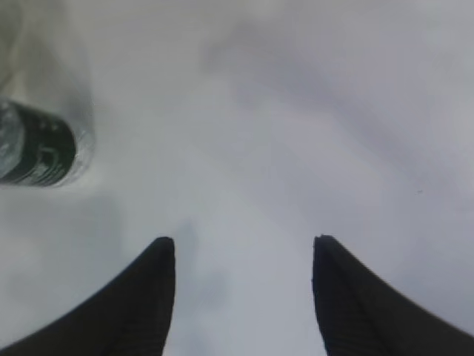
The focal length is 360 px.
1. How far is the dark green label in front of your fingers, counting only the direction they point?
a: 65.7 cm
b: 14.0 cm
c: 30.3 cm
b: 14.0 cm
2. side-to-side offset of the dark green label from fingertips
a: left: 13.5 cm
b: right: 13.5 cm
a: left: 13.5 cm
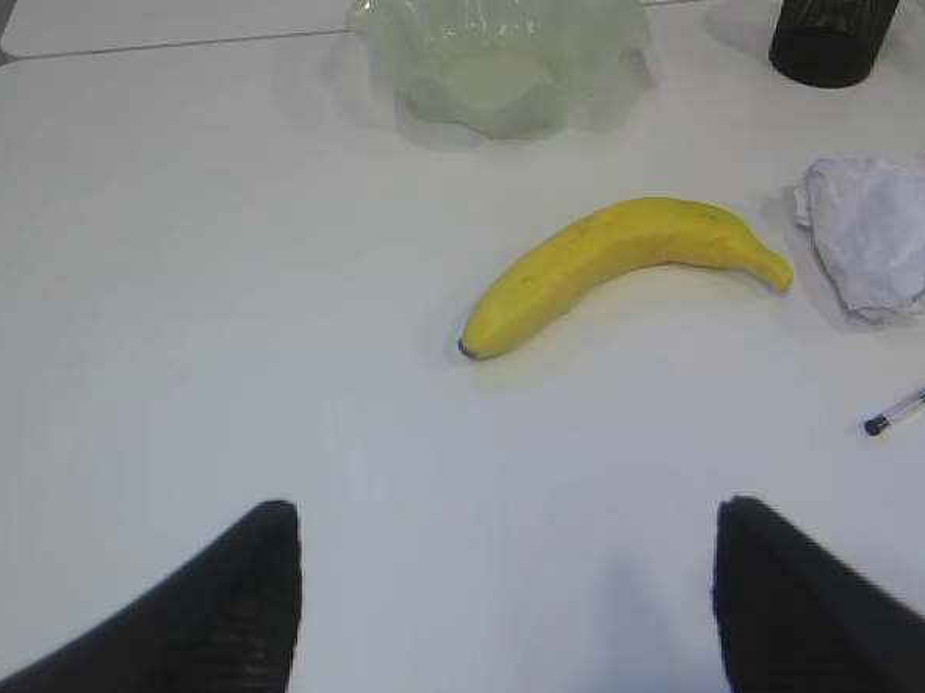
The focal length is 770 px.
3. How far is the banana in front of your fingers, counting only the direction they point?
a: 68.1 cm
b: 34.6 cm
b: 34.6 cm
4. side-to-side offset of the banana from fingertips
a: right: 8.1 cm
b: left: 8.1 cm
a: right: 8.1 cm
